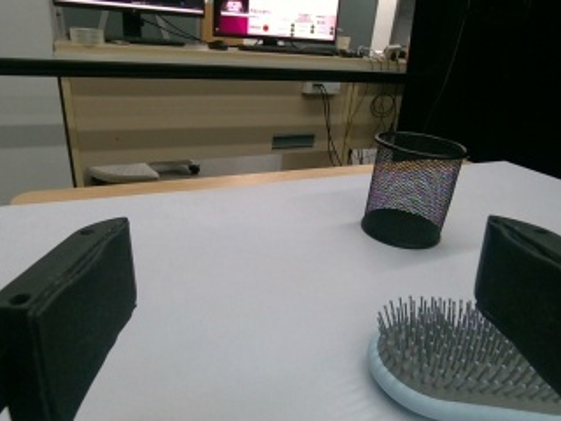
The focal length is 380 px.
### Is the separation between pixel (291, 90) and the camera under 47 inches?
Nope.

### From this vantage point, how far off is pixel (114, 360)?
223 millimeters.

